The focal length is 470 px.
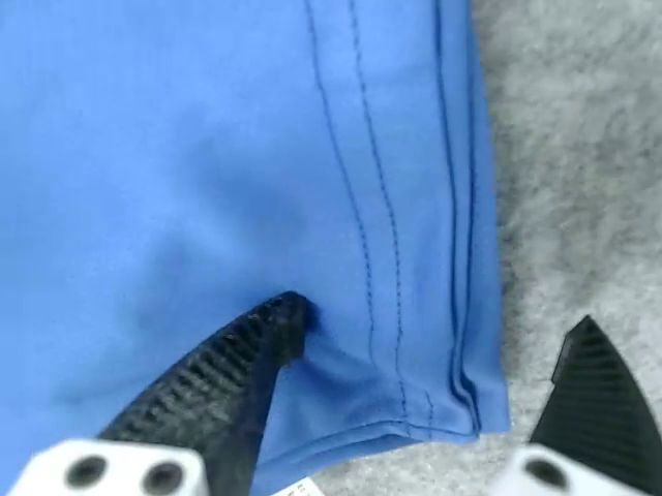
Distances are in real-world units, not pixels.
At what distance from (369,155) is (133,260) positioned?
66mm

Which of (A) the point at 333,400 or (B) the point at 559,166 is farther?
(A) the point at 333,400

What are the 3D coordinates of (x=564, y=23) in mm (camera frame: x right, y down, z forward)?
(42, -39, 83)

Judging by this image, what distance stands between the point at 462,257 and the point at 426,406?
48 millimetres

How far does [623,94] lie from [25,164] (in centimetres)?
12.7

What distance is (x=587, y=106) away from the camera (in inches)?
3.58

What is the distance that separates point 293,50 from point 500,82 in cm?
4.0

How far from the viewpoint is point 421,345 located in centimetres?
11.7

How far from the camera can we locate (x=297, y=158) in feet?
0.339

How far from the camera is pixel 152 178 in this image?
0.357 ft

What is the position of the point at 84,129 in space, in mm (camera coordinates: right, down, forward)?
(-53, -25, 104)

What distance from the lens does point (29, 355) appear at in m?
0.131

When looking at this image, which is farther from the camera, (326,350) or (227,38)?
(326,350)

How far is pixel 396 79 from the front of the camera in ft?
0.291

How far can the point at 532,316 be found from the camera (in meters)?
0.117

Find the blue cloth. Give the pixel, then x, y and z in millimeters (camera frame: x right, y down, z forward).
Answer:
[206, 155], at (-27, -19, 105)

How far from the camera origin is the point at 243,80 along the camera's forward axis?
9.6 cm

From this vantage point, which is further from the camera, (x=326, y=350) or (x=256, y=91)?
(x=326, y=350)
